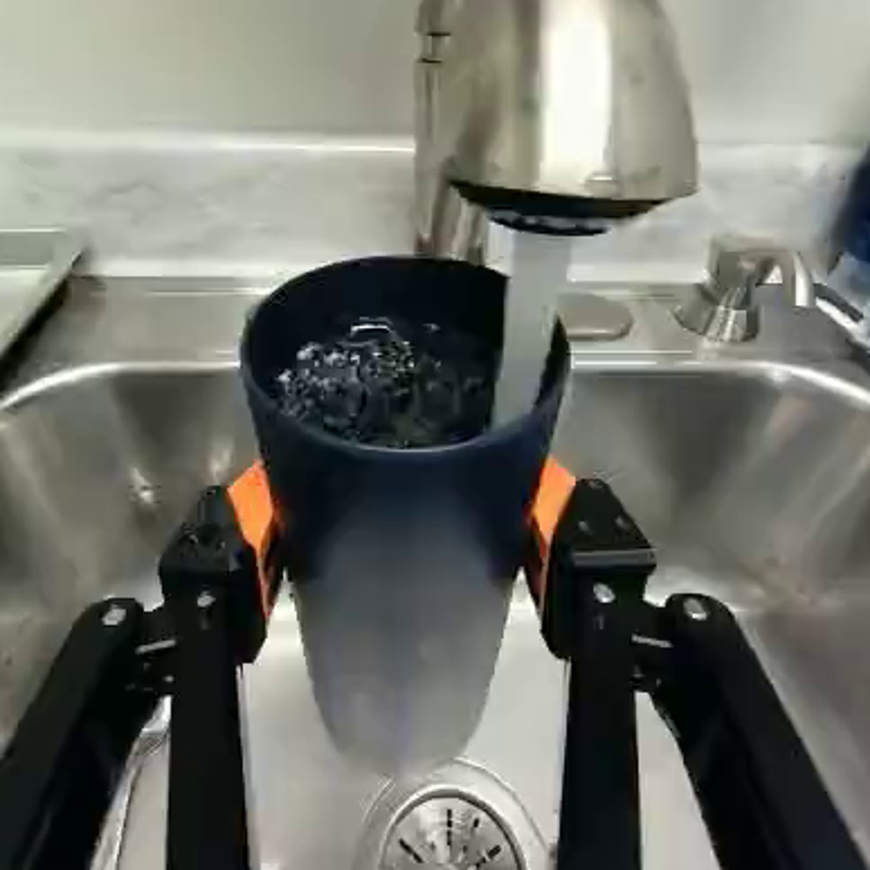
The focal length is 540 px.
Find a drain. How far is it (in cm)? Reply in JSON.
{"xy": [450, 844], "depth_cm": 31.4}
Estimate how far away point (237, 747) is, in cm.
9.5
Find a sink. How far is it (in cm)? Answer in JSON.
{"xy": [783, 443], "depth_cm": 35.3}
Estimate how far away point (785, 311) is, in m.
0.394
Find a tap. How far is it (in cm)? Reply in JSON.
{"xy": [569, 73], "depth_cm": 9.7}
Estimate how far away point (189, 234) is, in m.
0.406
